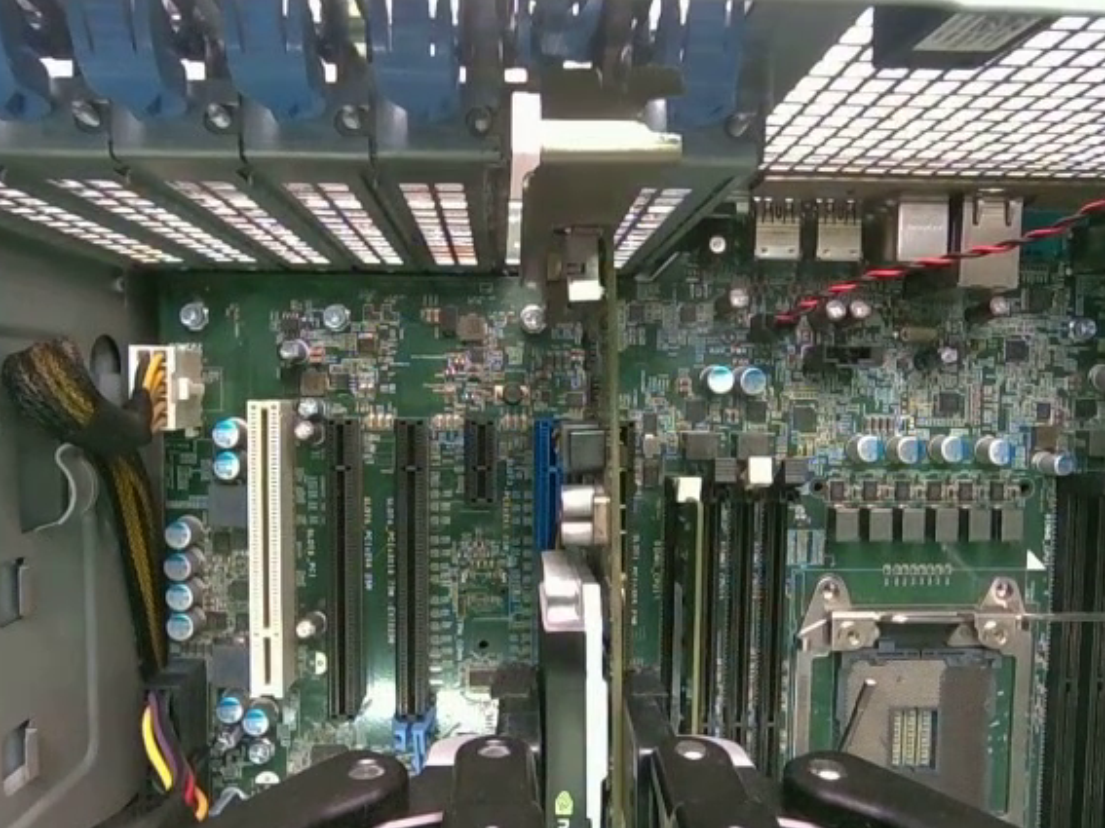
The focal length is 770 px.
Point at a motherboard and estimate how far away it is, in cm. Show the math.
Location: (840, 472)
Endpoints: (168, 515), (1054, 524)
Apparent span = √((1054 − 168)² + (524 − 515)²) = 886 px
Physical span ≈ 27.4 cm
Depth = focal length × physical span ÷ apparent span = 770 × 27.4 ÷ 886 = 23.8 cm
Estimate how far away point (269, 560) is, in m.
0.219
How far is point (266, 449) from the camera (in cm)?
21.5
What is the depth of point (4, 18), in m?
0.105
